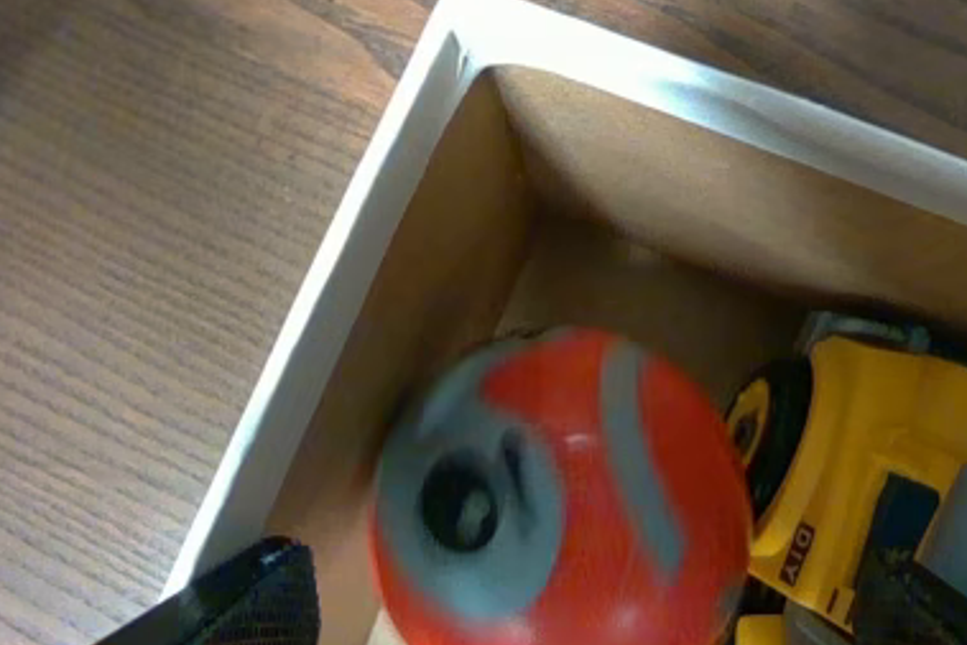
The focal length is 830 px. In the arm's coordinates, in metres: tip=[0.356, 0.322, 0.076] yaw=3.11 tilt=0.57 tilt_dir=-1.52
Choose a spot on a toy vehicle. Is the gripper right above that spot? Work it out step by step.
Toy vehicle: pixel (861, 416)
Going straight down, the gripper lands at: (580, 598)
Gap right in the image ≈ 0.042 m
Gap up in the image ≈ 0.022 m
Image right, in the arm's axes = (cos(yaw), sin(yaw)) = (cos(3.11), sin(3.11)) = (-1.000, 0.032)
Image up, in the arm's axes = (-sin(yaw), cos(yaw)) = (-0.032, -1.000)
Move = gap right · image right + gap up · image up = 0.042 · (-1.000, 0.032) + 0.022 · (-0.032, -1.000) = (-0.043, -0.021) m
Goal = tip + move = (0.356, 0.322) + (-0.043, -0.021) = (0.313, 0.301) m
Length of the move = √((-0.043)² + (-0.021)²) = 0.048 m
Lined up (within 0.02 m)? 0.048 ≥ 0.02, so no
